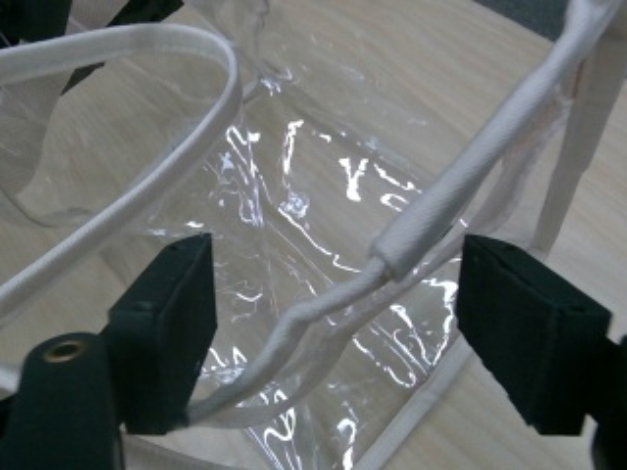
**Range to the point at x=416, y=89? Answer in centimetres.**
32.3 centimetres

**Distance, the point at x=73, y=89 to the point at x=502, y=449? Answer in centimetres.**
43.4 centimetres

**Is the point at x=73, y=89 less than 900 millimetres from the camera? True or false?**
true

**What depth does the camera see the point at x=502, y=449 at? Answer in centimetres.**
22.0 centimetres

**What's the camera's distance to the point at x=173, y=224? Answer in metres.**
0.306 metres

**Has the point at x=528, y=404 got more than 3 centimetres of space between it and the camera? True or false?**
true

